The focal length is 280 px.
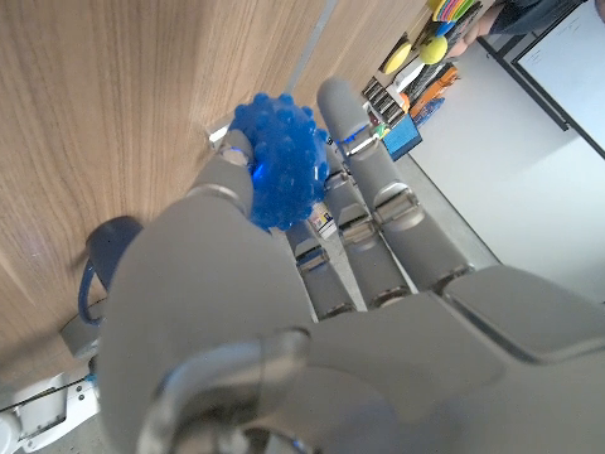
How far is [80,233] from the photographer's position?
0.994ft

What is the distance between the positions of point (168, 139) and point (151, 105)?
0.169 ft

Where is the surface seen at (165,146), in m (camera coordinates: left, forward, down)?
(0.154, 0.300, -0.082)

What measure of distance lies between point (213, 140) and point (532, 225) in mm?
2384

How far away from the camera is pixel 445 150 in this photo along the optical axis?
2.214m

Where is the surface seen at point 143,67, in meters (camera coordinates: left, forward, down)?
(0.127, 0.212, -0.116)

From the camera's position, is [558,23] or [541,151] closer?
[558,23]

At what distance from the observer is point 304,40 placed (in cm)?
34.0

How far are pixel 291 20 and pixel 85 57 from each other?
0.660 feet

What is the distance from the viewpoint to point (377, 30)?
17.84 inches

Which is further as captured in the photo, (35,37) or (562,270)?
(562,270)

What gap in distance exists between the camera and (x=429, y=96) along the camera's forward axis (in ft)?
6.097

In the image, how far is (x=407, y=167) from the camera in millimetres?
2301

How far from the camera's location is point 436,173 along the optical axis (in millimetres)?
2302

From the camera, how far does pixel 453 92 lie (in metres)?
2.054

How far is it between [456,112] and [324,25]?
6.803 feet

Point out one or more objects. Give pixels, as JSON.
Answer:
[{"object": "stress ball", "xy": [279, 160]}]

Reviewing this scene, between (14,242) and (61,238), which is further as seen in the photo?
(61,238)
